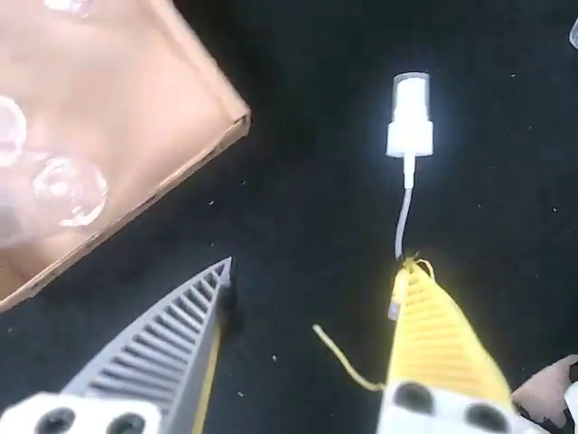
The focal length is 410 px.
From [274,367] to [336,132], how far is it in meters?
0.139

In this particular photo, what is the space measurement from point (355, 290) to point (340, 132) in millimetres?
91

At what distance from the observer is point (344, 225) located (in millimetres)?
233

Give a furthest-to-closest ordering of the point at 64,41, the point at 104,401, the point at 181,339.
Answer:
1. the point at 64,41
2. the point at 181,339
3. the point at 104,401

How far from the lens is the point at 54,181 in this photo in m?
0.228

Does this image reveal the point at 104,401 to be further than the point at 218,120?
No

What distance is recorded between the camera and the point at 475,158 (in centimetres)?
23.3

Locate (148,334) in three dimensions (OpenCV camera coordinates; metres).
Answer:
(-0.030, 0.028, 0.094)

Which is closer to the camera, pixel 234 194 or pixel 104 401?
pixel 104 401

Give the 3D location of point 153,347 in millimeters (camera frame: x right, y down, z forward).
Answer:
(-28, 30, 91)

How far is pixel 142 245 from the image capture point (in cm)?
23.2

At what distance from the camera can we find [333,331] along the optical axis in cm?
23.6

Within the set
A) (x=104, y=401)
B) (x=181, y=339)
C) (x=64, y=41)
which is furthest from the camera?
(x=64, y=41)

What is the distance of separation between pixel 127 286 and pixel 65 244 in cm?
4.1

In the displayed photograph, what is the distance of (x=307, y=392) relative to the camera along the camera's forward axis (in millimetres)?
238

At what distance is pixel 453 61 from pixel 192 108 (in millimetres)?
148

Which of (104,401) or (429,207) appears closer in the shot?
(104,401)

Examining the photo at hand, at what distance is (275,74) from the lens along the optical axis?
0.750ft

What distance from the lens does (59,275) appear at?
231 mm

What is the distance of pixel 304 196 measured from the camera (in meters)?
0.232

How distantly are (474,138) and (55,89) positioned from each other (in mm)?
235

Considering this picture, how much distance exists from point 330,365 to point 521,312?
4.52 inches

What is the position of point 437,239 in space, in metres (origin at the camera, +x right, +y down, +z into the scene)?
(0.091, 0.016, 0.235)
